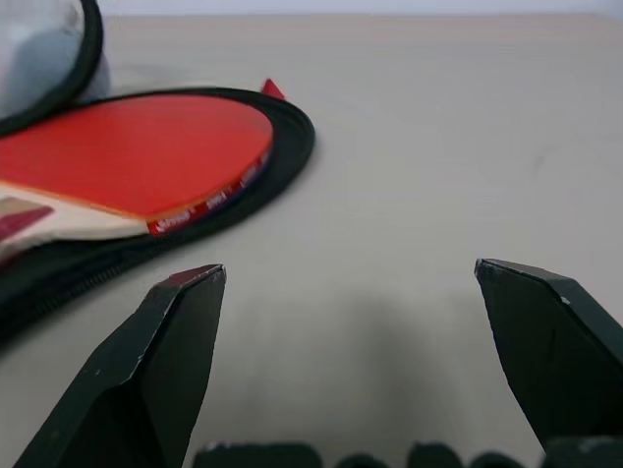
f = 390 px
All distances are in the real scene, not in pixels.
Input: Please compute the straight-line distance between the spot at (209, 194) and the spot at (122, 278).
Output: 5.0 centimeters
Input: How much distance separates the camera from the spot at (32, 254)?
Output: 14.9 centimeters
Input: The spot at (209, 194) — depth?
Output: 16.9 centimeters
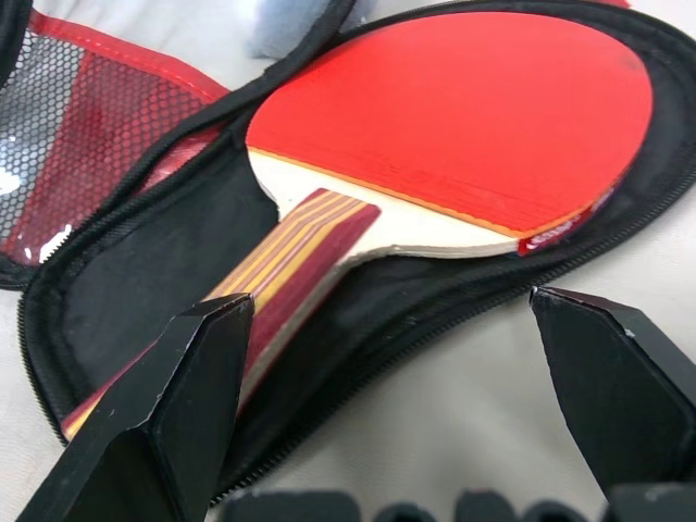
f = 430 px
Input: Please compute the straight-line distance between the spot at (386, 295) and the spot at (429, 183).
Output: 3.8 centimeters
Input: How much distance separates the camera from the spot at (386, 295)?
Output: 12.4 centimeters
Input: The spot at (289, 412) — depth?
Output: 11.1 centimeters
